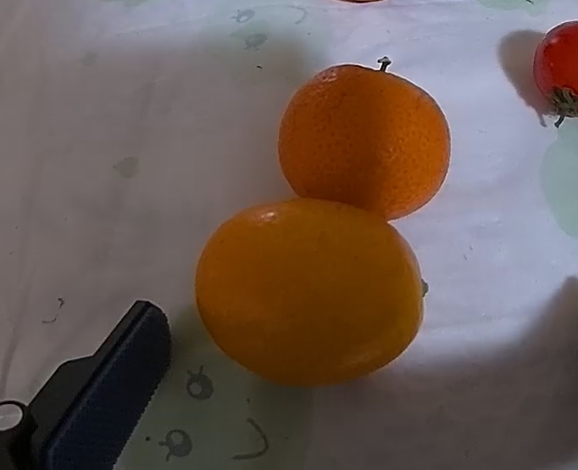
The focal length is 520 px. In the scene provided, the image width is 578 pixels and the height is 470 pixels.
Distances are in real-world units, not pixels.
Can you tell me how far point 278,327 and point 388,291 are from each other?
0.02m

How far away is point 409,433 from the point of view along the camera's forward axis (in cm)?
10.5

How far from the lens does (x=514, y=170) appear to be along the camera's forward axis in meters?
0.13

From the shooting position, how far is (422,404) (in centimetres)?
10.7

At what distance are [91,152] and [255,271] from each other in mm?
89

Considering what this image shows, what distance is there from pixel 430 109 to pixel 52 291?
11.0cm

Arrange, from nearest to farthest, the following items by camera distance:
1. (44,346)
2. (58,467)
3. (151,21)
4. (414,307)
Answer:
(58,467)
(414,307)
(44,346)
(151,21)

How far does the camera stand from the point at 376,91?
10.6cm

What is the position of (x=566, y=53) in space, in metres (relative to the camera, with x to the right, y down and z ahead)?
(0.074, -0.048, 0.119)

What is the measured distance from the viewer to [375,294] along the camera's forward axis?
0.09m

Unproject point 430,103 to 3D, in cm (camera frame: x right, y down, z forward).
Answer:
(3.1, -2.9, 11.1)

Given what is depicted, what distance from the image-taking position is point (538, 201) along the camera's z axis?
0.405 ft

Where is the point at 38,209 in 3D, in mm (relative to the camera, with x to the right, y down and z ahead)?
(-78, -5, 148)

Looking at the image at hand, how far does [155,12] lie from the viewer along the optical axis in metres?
0.18

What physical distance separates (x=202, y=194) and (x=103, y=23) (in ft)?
0.32

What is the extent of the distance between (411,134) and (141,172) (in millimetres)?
81

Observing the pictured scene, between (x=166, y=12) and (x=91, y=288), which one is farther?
(x=166, y=12)

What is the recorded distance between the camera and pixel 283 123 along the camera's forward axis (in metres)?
0.11

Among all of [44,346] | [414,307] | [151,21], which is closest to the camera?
[414,307]

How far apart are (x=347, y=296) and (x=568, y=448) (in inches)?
2.44

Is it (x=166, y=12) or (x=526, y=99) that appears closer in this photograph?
(x=526, y=99)

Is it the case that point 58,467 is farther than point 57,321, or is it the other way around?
point 57,321

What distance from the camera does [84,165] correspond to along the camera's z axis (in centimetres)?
15.3
